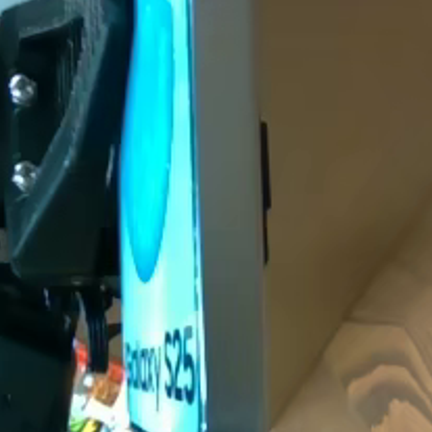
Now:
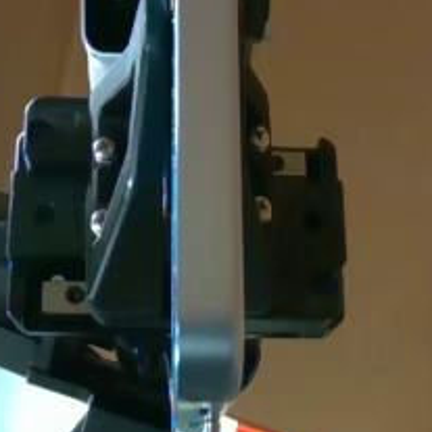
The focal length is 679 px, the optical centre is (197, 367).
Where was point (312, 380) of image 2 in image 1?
hidden
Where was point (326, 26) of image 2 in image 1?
out of view
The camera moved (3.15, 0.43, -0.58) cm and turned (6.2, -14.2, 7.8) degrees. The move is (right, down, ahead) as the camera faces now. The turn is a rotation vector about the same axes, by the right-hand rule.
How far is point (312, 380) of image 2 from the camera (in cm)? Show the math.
Match in image 1: hidden, so can't triangulate
Depth by eye ≈ 82.4 cm
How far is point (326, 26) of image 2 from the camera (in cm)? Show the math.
Match in image 1: out of view, so can't triangulate
Depth by eye ≈ 70.0 cm
